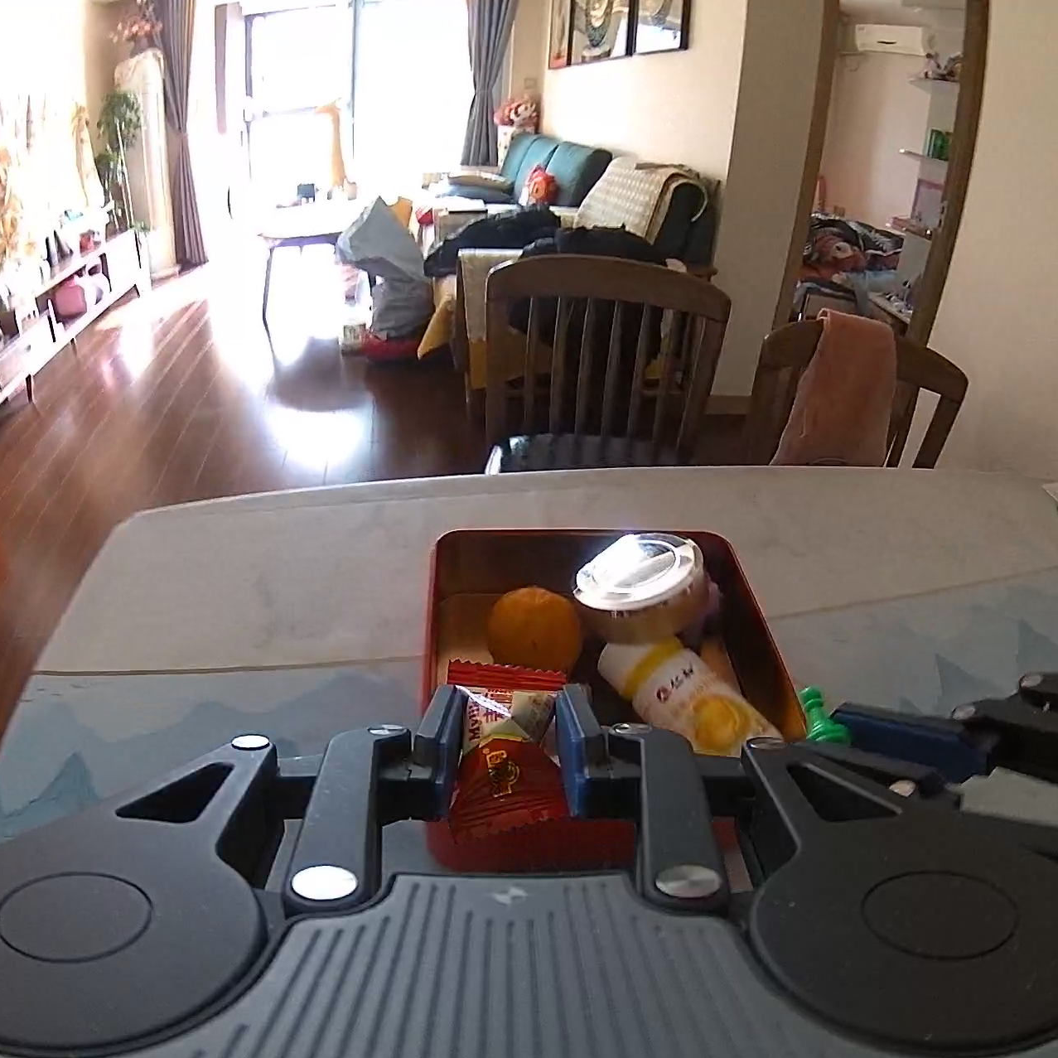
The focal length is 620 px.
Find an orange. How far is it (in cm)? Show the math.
Position in the image: (535, 630)
Endpoints: (487, 622), (581, 634)
Size in the image = √((581 - 487)² + (634 - 622)²) = 95 px
True size ≈ 5.0 cm
Depth = focal length · true size / size in the image = 620 · 5.0 / 95 = 32.6 cm
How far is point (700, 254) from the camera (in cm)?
180.2
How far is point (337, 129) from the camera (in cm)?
352.1
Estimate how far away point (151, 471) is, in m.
1.837
